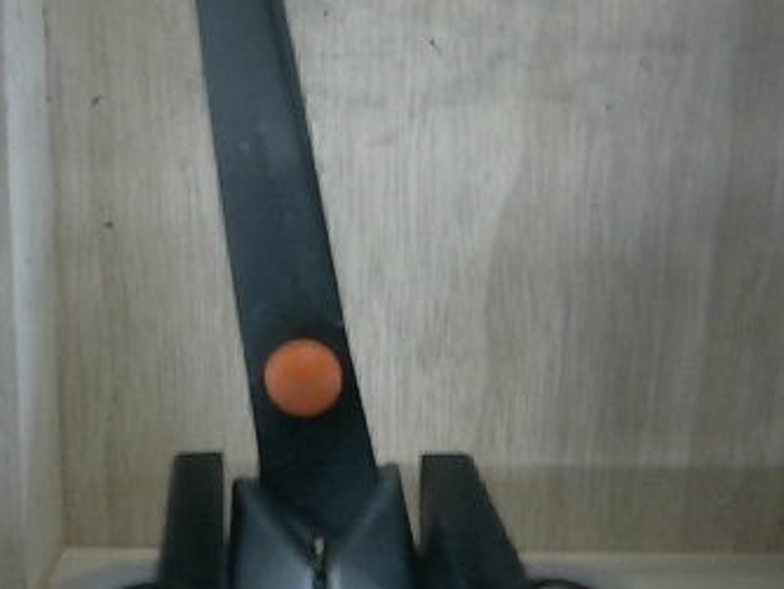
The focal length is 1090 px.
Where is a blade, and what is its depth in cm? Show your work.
Position in the image: (315, 458)
Opposite edges: (215, 140), (303, 122)
Apparent span = sqrt((303 - 215)**2 + (140 - 122)**2) = 90 px
Real span ~ 1.1 cm
Depth = focal length * real span / apparent span = 1090 * 1.1 / 90 = 13.3 cm
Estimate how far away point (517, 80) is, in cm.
23.8
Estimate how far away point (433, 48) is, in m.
0.236
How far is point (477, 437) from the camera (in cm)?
25.1
